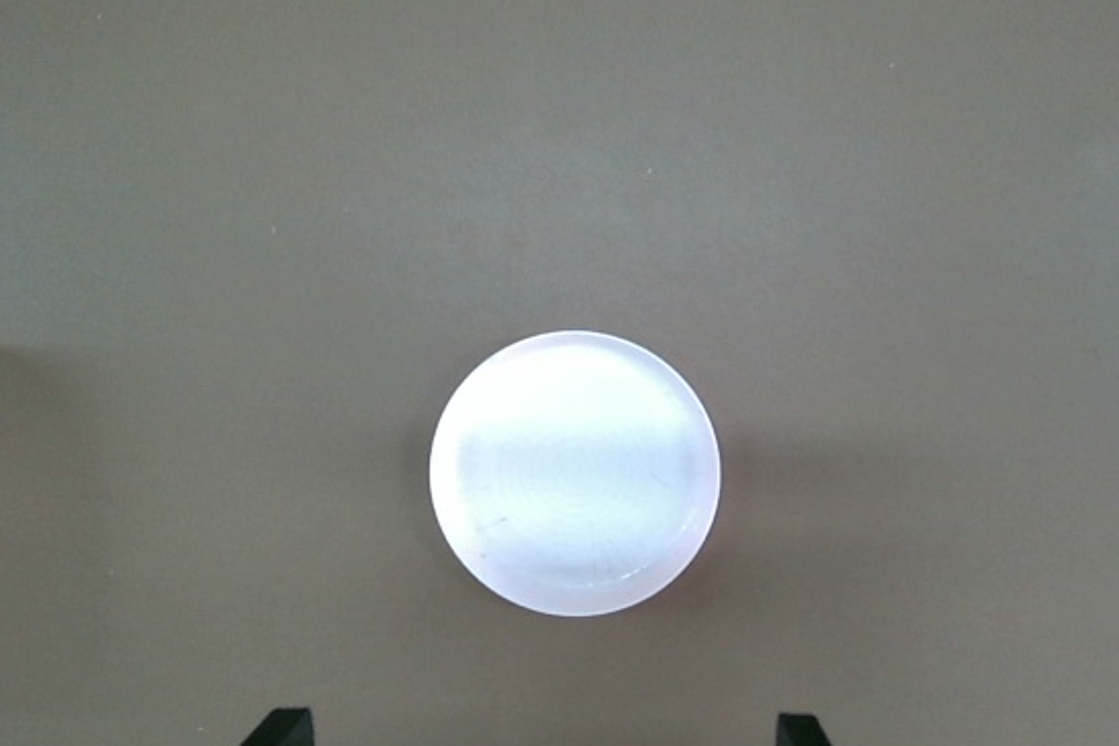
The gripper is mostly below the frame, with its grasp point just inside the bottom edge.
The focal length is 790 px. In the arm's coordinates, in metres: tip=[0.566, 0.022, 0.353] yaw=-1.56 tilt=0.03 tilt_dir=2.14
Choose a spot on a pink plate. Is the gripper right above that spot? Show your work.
Pink plate: pixel (576, 471)
Spot straight below the gripper: (595, 467)
Gap right in the picture ≈ -0.012 m
Gap up in the picture ≈ -0.003 m
Picture right, in the arm's axes = (cos(yaw), sin(yaw)) = (cos(-1.56), sin(-1.56)) = (0.011, -1.000)
Picture up, in the arm's axes = (-sin(yaw), cos(yaw)) = (1.000, 0.011)
Move = gap right × picture right + gap up × picture up = -0.012 × (0.011, -1.000) + (-0.003) × (1.000, 0.011) = (-0.003, 0.012) m
Goal = tip + move = (0.566, 0.022) + (-0.003, 0.012) = (0.563, 0.034) m
Distance to move = √((-0.003)² + 0.012²) = 0.012 m
Lined up (within 0.02 m)? 0.012 < 0.02, so yes
